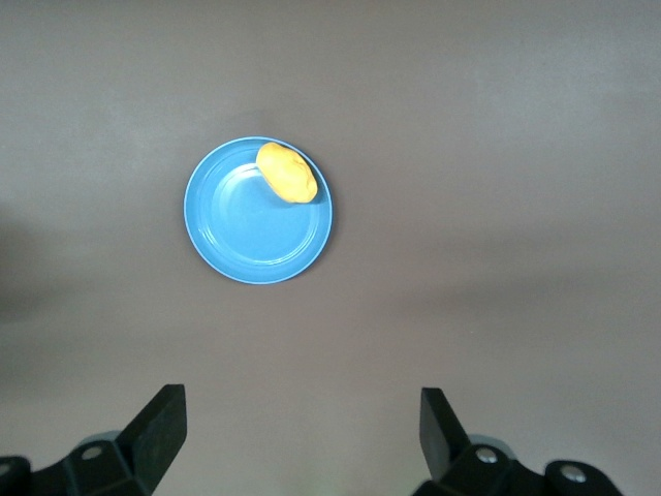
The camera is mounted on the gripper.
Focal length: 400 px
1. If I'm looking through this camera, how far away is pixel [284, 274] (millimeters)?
The camera is 561 millimeters from pixel [284, 274].
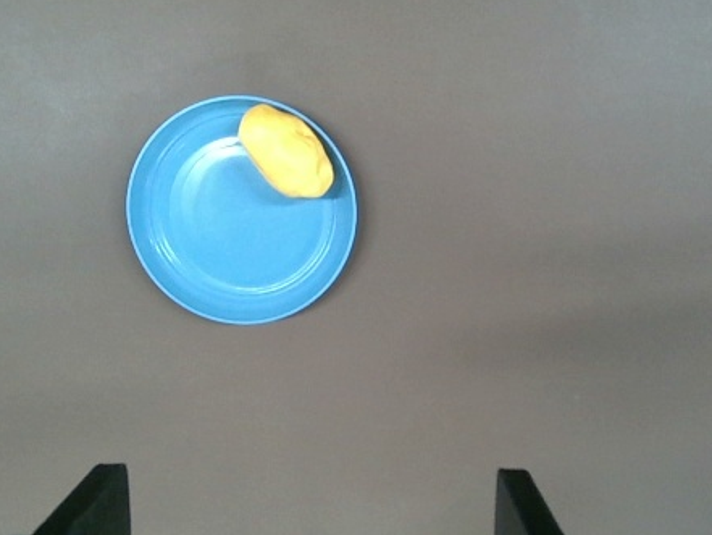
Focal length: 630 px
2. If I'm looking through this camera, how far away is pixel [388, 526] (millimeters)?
The camera is 622 millimeters from pixel [388, 526].
